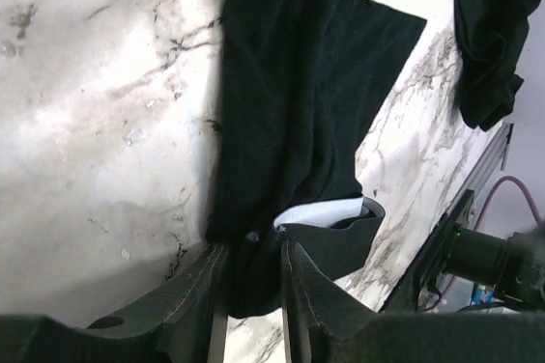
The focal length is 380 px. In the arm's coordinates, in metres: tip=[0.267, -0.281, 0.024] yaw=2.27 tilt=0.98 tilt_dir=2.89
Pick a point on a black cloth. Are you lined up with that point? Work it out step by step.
Black cloth: pixel (278, 120)
Spot straight below the gripper: (254, 250)
Error right in the picture ≈ 0.009 m
Error up in the picture ≈ 0.050 m
Picture right, in the arm's axes = (cos(yaw), sin(yaw)) = (cos(2.27), sin(2.27)) = (-0.644, 0.765)
Picture up, in the arm's axes = (-sin(yaw), cos(yaw)) = (-0.765, -0.644)
Move = error right × picture right + error up × picture up = 0.009 × (-0.644, 0.765) + 0.050 × (-0.765, -0.644) = (-0.044, -0.025) m
New position = tip + move = (0.267, -0.281) + (-0.044, -0.025) = (0.223, -0.306) m
Length of the move = √((-0.044)² + (-0.025)²) = 0.051 m
Lined up (within 0.02 m)? 0.051 ≥ 0.02, so no
